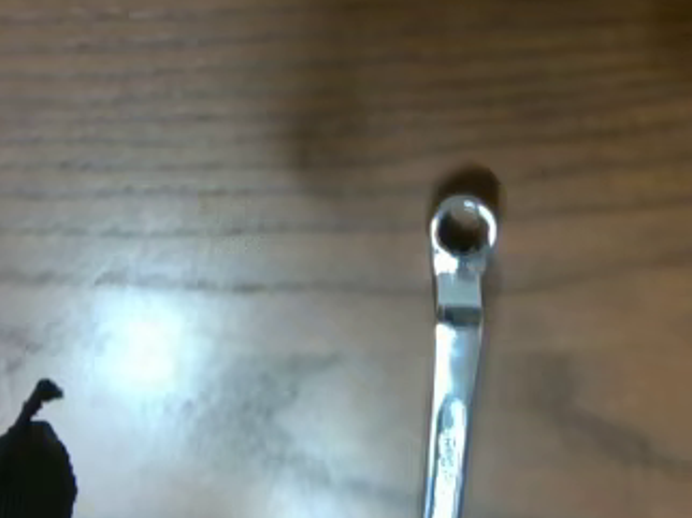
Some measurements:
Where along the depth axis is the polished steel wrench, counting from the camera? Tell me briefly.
Around 0.162 metres.
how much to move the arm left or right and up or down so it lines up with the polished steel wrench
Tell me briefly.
0.015 metres to the right and 0.003 metres up should do it.
